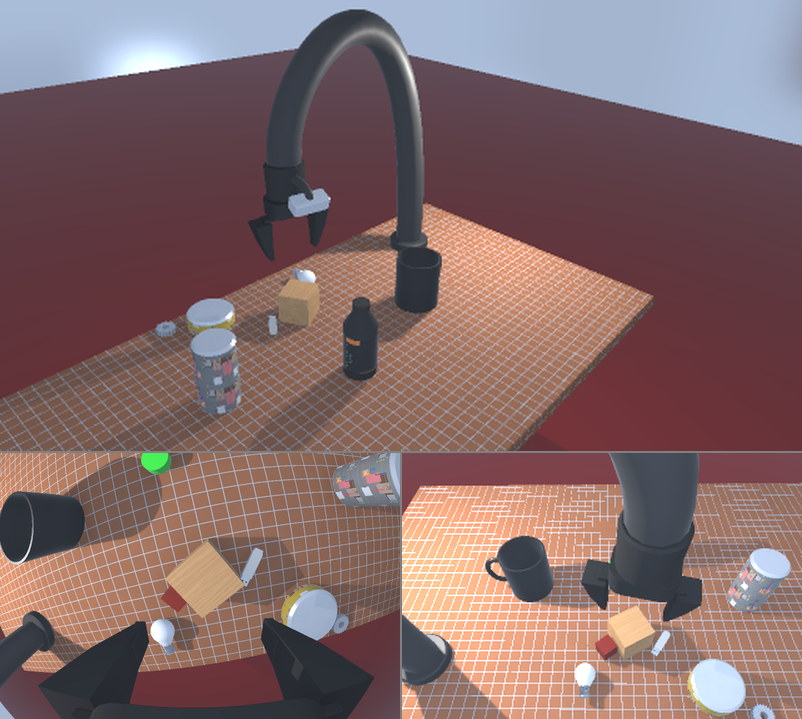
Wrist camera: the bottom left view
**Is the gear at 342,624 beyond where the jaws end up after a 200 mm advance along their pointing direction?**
No.

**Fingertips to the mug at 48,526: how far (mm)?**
The gap is 211 mm.

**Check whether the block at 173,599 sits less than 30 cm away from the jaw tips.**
Yes.

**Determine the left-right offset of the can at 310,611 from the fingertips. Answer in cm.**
It comes to 14.4 cm to the right.

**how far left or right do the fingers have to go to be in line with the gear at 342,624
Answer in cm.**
Around 23.9 cm to the right.

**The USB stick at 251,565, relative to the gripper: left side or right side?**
Easy: right.

